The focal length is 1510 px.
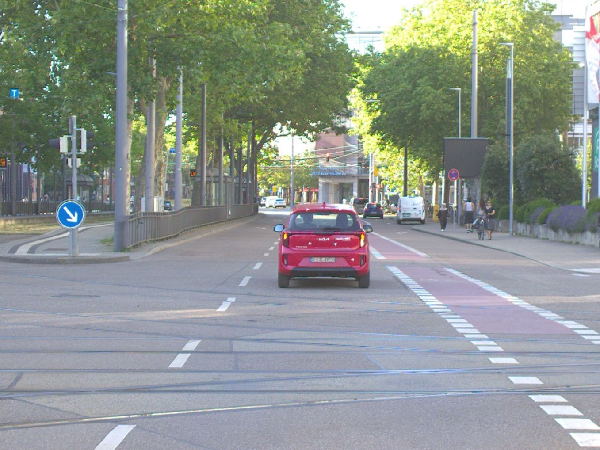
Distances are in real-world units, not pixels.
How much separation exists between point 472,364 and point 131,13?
90.5 feet

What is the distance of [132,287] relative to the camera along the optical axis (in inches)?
1031

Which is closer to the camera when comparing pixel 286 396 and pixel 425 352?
pixel 286 396

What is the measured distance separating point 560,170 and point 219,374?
2118 inches

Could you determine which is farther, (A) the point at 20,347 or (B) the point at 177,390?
(A) the point at 20,347

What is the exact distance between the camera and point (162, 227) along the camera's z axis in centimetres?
4543

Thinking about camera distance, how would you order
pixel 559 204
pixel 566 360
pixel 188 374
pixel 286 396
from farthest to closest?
1. pixel 559 204
2. pixel 566 360
3. pixel 188 374
4. pixel 286 396

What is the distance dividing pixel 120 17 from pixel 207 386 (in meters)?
30.5

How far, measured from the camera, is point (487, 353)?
1571 cm

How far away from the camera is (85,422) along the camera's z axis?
1046cm

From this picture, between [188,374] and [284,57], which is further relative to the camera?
[284,57]

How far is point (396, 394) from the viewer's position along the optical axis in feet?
40.4

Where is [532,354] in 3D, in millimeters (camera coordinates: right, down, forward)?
(2398, 1330, 15611)

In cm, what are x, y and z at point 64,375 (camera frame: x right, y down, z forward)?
(-207, 131, 1331)

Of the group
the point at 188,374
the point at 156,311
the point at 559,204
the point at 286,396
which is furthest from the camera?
the point at 559,204

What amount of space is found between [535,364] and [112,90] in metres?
28.1

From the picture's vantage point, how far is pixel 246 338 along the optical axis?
1689 cm

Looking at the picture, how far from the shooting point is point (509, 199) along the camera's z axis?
3036 inches

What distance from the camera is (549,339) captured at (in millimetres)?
17255

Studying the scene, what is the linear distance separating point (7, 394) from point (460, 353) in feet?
17.4

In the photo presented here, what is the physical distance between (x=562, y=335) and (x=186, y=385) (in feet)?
21.4

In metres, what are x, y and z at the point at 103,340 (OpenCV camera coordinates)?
(-2.13, 1.24, 16.48)

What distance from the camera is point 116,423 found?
34.4 ft
